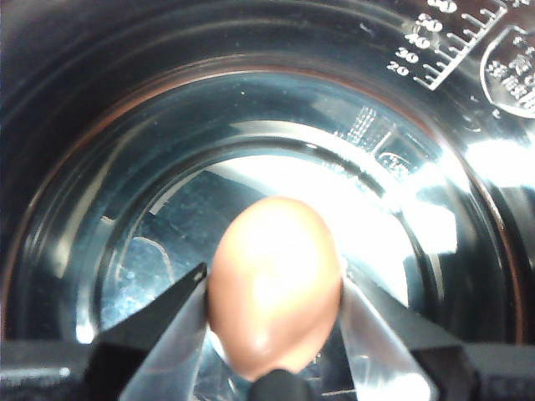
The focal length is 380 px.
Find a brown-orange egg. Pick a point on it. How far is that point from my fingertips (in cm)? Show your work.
Where the fingertips would meet: pixel (273, 271), depth ~ 13.4 cm
Brown-orange egg: pixel (274, 284), depth ~ 11.0 cm
Forward = object depth - fingertip depth = 11.0 - 13.4 = -2.4 cm
Right of the fingertips ~ 0.0 cm
Down from the fingertips ~ -0.1 cm
Straight-line distance = sqrt(forward**2 + right**2 + down**2) = sqrt((-2.4)**2 + 0.0**2 + (-0.1)**2) = 2.4 cm
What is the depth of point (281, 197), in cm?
12.8
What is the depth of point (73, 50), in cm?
11.5
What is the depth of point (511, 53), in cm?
10.3
